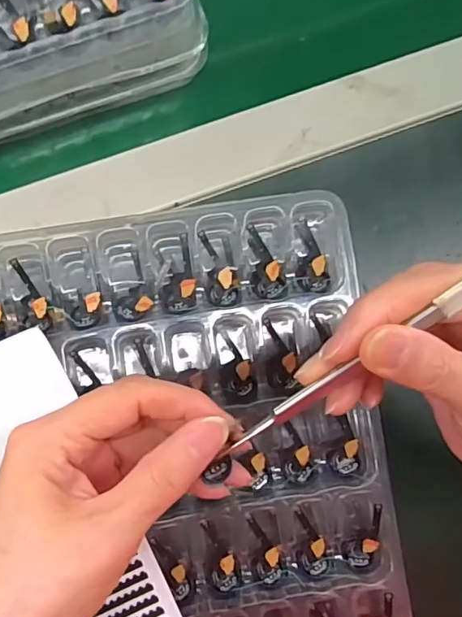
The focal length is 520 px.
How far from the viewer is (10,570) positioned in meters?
0.16

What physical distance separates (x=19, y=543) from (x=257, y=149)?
0.26 m

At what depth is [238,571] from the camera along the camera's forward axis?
256 mm

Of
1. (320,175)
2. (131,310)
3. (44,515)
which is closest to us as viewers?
(44,515)

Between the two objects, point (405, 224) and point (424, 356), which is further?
point (405, 224)

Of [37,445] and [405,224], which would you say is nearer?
[37,445]

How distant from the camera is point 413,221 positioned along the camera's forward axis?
344mm

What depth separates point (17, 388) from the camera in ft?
0.76

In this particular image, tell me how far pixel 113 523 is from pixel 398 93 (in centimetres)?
30.4

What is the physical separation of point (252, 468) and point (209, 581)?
0.206 ft

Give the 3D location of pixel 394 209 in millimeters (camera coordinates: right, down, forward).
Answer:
(100, -58, 345)

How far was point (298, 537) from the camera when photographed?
0.26m

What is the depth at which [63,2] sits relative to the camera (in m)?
0.28

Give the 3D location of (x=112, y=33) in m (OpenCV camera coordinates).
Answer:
(-0.061, -0.136, 0.288)

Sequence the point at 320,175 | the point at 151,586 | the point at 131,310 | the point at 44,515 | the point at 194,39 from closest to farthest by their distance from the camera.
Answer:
the point at 44,515
the point at 151,586
the point at 131,310
the point at 194,39
the point at 320,175

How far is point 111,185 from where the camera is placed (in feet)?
1.04

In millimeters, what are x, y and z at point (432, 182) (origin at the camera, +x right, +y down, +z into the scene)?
(126, -76, 356)

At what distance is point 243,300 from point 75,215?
116mm

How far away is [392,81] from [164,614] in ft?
1.08

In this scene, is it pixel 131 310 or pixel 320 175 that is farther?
pixel 320 175

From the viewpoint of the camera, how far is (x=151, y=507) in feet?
0.57

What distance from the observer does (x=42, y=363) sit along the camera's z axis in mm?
234

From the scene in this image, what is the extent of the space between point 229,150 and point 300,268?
9.3 centimetres
